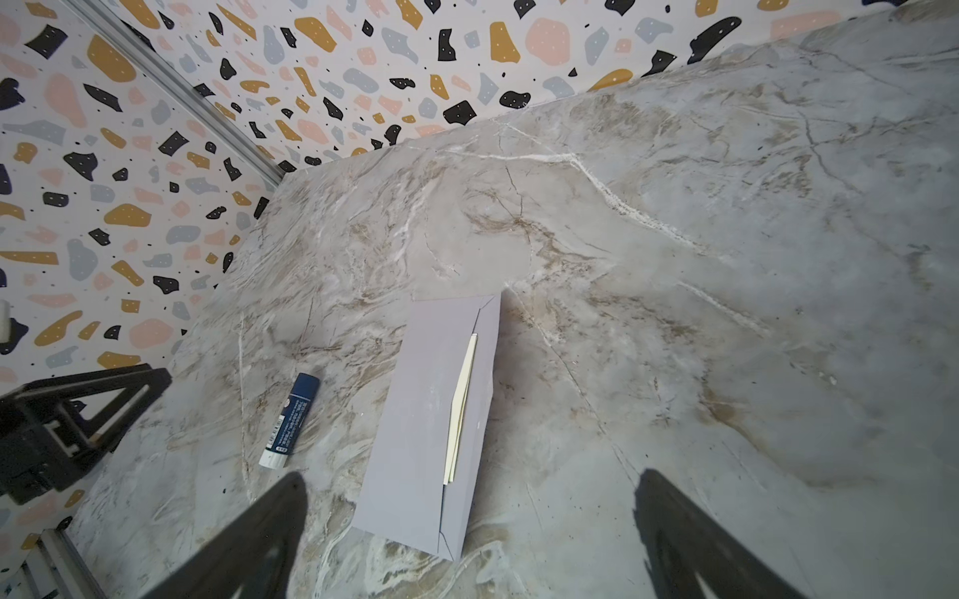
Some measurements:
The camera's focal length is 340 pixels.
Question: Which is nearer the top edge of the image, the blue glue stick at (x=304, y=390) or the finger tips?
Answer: The blue glue stick at (x=304, y=390).

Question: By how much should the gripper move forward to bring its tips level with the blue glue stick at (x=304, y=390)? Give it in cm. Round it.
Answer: 25 cm.

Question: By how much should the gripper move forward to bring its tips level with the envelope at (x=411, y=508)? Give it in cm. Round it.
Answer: 12 cm.

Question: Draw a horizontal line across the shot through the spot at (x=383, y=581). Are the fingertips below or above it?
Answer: Above.

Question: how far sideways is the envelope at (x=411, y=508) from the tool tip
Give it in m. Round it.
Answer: 0.05 m to the left.

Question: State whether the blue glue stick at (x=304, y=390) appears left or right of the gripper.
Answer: Left.

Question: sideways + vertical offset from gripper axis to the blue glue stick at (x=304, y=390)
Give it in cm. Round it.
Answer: 19 cm to the left, then 18 cm down.

